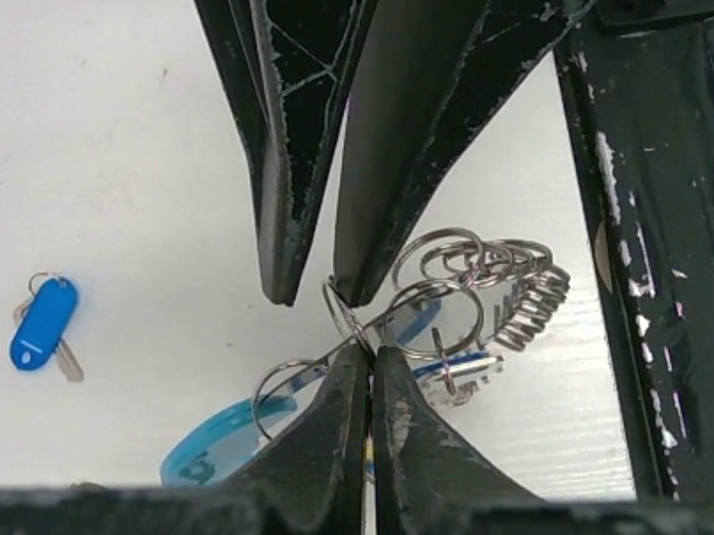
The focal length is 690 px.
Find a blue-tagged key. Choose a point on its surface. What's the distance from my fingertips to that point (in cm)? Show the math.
Where the fingertips would meet: pixel (370, 361), depth: about 14.9 cm
Blue-tagged key: pixel (45, 321), depth: about 33.4 cm
Ahead = object depth - fingertip depth = 33.4 - 14.9 = 18.5 cm
Right of the fingertips: about -16.1 cm
Down from the fingertips: about 0.5 cm
Distance = sqrt(ahead^2 + right^2 + down^2) = sqrt(18.5^2 + (-16.1)^2 + 0.5^2) = 24.5 cm
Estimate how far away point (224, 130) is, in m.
0.36
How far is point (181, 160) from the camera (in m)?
0.36
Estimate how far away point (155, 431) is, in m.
0.32
